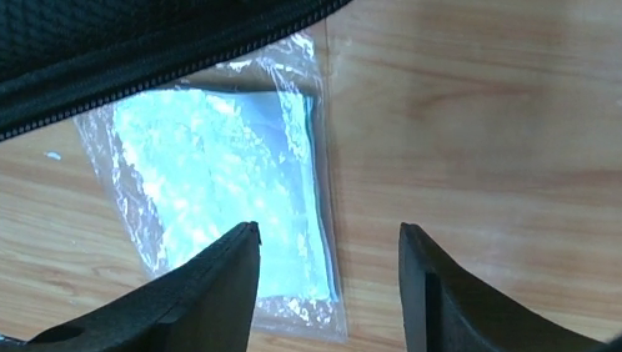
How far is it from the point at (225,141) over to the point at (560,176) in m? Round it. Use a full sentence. Taking depth into account, the point at (225,141) and the point at (560,176) are 0.10 m apart.
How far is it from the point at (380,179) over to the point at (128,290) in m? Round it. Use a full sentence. Taking depth into account, the point at (380,179) and the point at (128,290) are 0.14 m apart.
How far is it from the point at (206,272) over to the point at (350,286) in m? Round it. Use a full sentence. Taking depth into account, the point at (206,272) and the point at (350,286) are 0.11 m apart.
